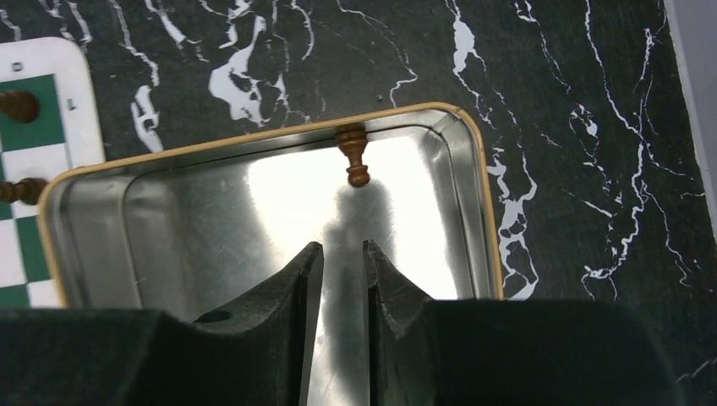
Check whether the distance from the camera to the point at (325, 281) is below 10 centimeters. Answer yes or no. No
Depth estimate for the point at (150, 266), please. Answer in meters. Roughly 0.202 meters
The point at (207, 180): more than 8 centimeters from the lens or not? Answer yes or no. Yes
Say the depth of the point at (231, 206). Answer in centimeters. Roughly 20.1 centimeters
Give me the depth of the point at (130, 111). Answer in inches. Roughly 7.9 inches
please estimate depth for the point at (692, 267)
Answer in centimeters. Roughly 20.5 centimeters
